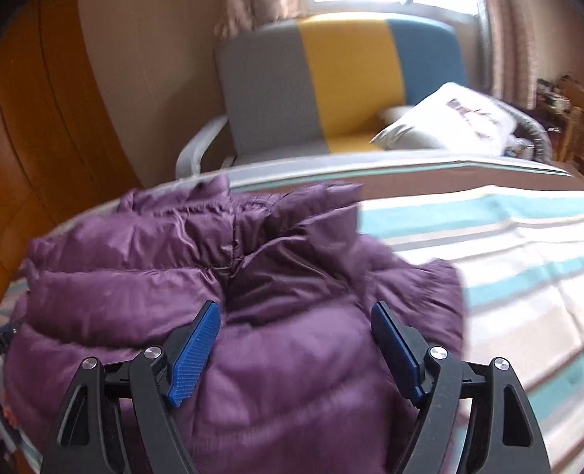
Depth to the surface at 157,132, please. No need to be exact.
126 centimeters
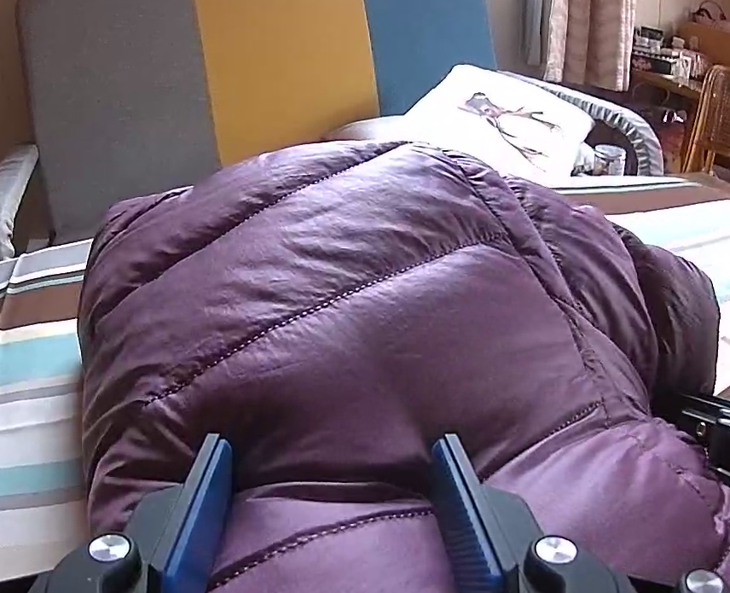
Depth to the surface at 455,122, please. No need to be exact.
85 centimeters
